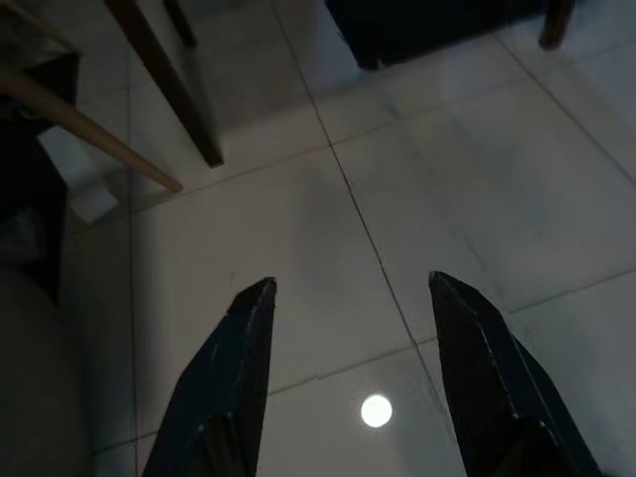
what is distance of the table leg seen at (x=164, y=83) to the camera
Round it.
Depth: 33 inches.
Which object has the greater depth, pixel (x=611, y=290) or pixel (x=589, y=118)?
That's pixel (x=589, y=118).
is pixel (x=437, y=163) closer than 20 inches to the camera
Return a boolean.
false
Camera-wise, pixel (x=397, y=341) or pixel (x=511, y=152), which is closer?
Pixel (x=397, y=341), it seems.
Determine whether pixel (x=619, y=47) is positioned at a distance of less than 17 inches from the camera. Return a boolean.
false
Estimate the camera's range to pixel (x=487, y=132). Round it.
Its depth is about 37 inches.
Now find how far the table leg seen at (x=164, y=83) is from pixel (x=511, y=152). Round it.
Somewhere around 30 inches.
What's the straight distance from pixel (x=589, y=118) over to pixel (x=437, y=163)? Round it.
Around 14 inches, point to point.
